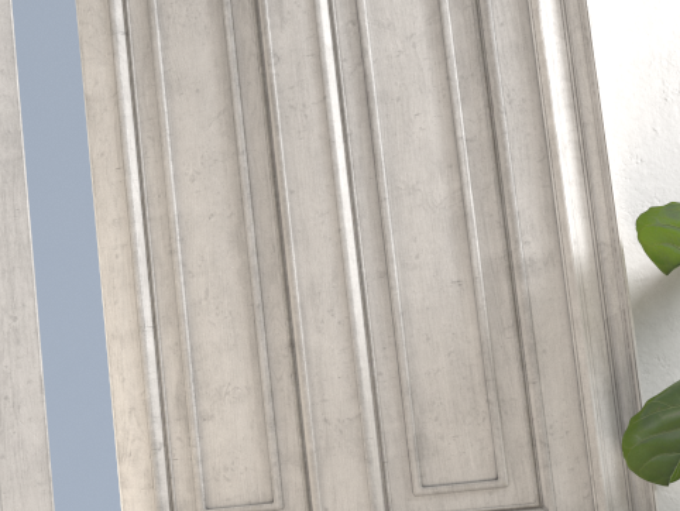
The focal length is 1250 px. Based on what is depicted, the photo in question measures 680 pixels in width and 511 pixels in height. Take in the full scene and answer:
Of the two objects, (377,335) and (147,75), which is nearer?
(377,335)

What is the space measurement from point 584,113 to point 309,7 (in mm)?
657

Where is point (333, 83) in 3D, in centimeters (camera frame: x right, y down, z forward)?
(-2, -38, 281)

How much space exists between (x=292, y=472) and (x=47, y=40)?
1562 inches

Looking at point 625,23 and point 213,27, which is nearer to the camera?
point 625,23

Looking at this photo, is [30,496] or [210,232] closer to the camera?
[30,496]

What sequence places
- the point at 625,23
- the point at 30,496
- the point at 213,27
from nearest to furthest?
the point at 30,496 → the point at 625,23 → the point at 213,27

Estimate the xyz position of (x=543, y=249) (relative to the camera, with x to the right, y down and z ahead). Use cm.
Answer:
(42, -1, 263)

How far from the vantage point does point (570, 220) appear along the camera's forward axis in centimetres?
260

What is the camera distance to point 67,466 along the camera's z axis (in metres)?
42.6

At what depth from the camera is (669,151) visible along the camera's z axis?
2.68 metres

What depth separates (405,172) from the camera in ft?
9.01

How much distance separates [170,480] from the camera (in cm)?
277

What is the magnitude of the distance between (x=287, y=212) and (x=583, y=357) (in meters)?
0.71

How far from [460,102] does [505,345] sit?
53 cm

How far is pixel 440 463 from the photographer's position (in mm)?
2633

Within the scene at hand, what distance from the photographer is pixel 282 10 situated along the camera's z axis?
285 centimetres

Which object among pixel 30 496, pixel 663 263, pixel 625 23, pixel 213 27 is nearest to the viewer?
pixel 30 496

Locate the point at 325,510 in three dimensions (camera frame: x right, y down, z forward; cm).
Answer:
(-3, 55, 266)

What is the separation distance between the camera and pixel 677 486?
2.54 meters

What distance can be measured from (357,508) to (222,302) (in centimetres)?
55

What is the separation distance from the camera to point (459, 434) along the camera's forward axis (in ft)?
8.63

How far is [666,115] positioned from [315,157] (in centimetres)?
75
